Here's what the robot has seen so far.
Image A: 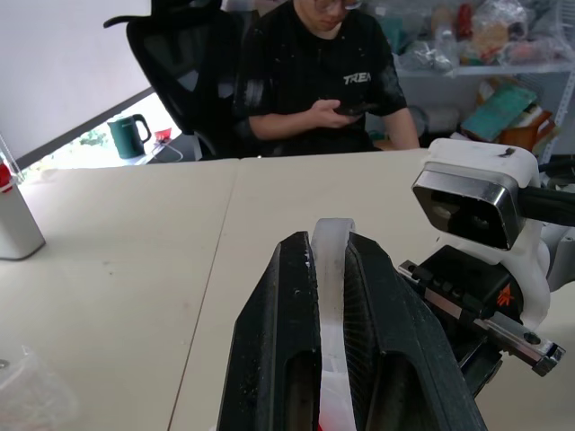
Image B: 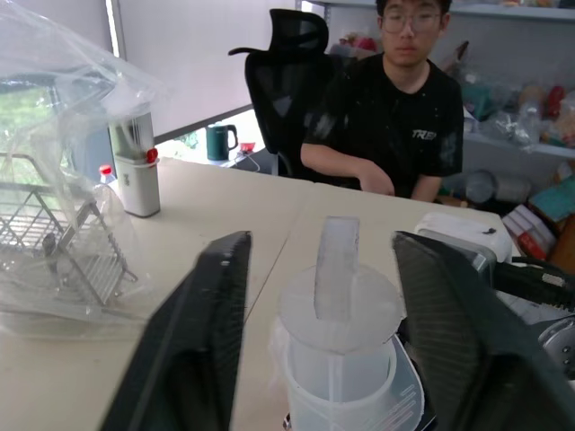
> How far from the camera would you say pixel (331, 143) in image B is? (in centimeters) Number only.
100
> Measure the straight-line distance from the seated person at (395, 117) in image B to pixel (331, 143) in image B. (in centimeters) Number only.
18
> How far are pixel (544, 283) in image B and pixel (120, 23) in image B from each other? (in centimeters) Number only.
113
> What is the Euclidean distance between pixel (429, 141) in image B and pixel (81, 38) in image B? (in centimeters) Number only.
87
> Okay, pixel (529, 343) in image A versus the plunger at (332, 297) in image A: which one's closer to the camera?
plunger at (332, 297) in image A
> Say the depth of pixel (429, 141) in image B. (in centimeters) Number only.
95
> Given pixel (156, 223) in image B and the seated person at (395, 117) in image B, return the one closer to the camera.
pixel (156, 223) in image B
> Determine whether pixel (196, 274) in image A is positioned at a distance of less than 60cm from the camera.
Yes.
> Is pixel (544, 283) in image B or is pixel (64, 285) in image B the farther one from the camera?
pixel (64, 285) in image B
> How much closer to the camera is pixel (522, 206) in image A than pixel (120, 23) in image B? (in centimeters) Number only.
81
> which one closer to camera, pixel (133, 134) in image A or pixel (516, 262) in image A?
pixel (516, 262) in image A
